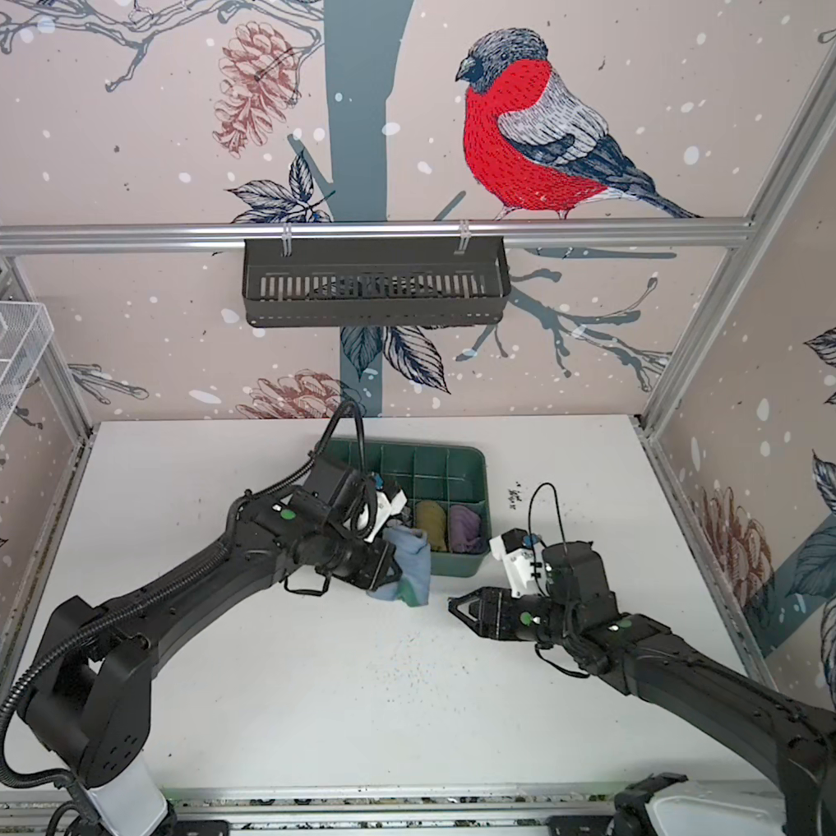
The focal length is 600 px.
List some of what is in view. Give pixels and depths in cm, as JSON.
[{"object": "black hanging wire basket", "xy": [320, 281], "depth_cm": 107.5}, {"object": "aluminium frame back bar", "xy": [737, 238], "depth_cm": 93.6}]
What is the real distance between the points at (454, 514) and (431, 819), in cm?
44.5
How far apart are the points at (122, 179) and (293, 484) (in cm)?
57.2
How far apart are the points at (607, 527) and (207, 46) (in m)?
0.97
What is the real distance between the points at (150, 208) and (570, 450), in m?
0.88
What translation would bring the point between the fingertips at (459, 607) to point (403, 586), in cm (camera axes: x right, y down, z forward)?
-8.7, -4.0, -5.4
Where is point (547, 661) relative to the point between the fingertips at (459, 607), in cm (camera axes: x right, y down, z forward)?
8.8, 4.4, -10.9
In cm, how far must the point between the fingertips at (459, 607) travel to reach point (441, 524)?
17.1
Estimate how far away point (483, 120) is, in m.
0.85
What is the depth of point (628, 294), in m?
1.05
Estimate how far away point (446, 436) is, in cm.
121.7
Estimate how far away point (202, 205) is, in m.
0.93
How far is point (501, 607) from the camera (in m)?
0.76
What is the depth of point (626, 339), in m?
1.13
